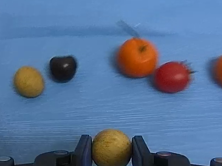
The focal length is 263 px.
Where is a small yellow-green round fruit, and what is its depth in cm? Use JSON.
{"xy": [111, 149], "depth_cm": 12.8}
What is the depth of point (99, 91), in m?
0.242
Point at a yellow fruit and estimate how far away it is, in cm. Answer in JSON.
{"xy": [28, 81], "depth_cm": 22.3}
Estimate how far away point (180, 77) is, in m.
0.237
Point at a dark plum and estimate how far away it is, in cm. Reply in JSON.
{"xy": [63, 68], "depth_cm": 23.4}
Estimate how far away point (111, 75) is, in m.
0.252
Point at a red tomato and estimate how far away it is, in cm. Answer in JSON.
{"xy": [171, 77], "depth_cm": 23.7}
